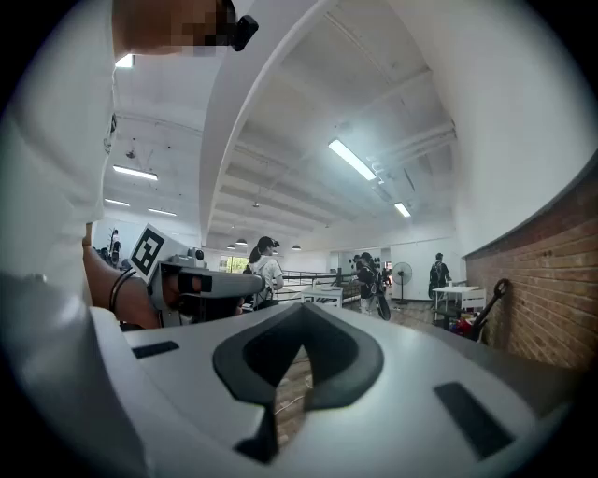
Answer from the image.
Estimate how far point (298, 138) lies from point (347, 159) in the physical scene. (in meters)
1.032m.
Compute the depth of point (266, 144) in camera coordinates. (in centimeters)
247.0cm.
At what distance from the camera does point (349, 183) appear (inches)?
146.2in.
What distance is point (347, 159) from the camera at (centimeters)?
205.9cm.
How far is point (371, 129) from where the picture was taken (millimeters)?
1806mm.
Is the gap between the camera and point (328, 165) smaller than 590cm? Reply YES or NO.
YES.
